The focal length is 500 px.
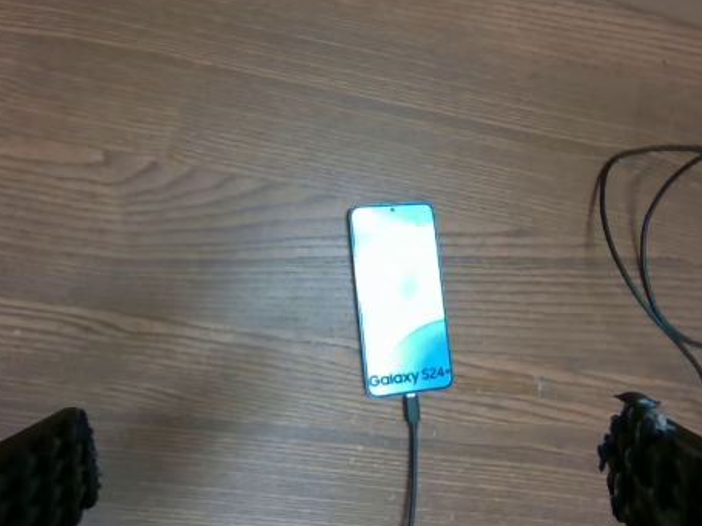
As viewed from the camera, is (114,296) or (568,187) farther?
(568,187)

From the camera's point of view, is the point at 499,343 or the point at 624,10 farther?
the point at 624,10

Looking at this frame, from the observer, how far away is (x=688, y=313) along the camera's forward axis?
1.624ft

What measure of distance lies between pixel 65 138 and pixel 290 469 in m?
0.311

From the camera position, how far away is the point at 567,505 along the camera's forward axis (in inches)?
17.43

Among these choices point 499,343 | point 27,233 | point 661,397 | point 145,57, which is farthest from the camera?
point 661,397

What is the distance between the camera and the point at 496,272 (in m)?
0.451

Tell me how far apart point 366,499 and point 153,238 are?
267 mm

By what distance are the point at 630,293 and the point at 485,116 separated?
21.8 cm

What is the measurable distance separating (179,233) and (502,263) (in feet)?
0.912

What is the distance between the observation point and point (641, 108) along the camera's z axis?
51.0 cm

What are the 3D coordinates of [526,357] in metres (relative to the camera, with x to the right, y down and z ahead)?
(0.155, 0.083, 0.449)

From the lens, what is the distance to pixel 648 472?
0.262 ft

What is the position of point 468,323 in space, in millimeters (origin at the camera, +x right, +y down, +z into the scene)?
(101, 52, 439)

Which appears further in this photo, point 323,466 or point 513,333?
point 513,333

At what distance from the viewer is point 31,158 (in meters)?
0.370

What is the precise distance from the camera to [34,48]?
1.247 feet

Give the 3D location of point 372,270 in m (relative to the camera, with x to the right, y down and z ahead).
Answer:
(0.017, 0.006, 0.415)

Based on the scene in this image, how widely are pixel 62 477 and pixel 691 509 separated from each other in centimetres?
9.9

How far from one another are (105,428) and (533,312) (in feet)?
1.195

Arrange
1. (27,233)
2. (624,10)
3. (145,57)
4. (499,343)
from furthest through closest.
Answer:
(624,10)
(499,343)
(145,57)
(27,233)

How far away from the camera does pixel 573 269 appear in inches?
18.49

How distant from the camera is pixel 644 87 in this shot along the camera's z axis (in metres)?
0.514
